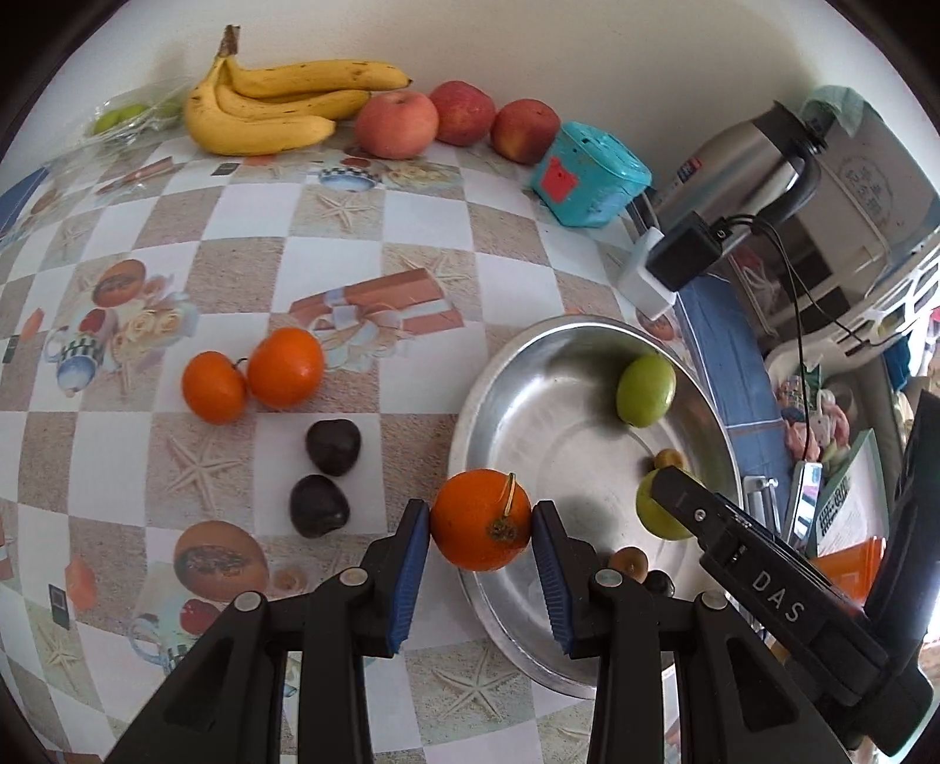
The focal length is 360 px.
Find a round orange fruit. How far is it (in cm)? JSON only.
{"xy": [480, 519], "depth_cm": 11.2}
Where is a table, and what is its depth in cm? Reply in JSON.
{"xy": [235, 247], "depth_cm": 17.8}
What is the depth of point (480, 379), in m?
0.17
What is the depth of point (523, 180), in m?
0.31
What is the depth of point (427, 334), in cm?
20.6
